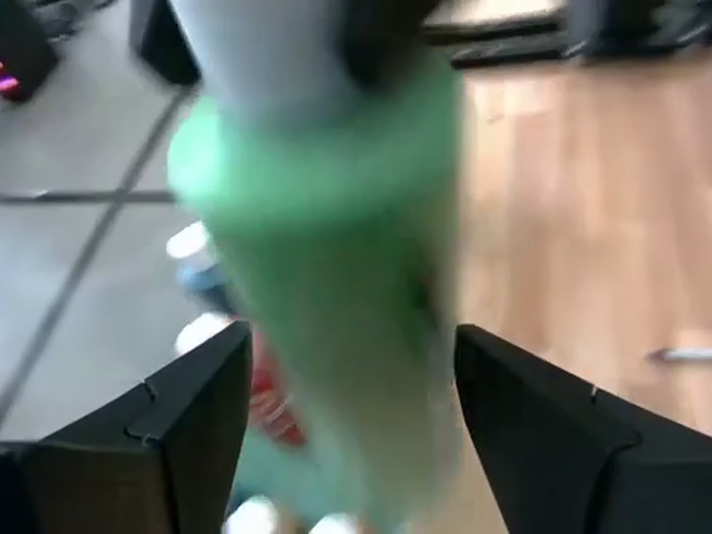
sideways offset the white cap at (187, 245) vs gripper
Use inches. Round it.
=> 4 inches to the left.
Give the along-axis distance from the fingertip plane to the white cap at (187, 245). Use inches. Round it.
=> 9 inches.
Say how far the tool tip is from the green bottle at (324, 199). Use inches. Round it.
=> 2 inches.
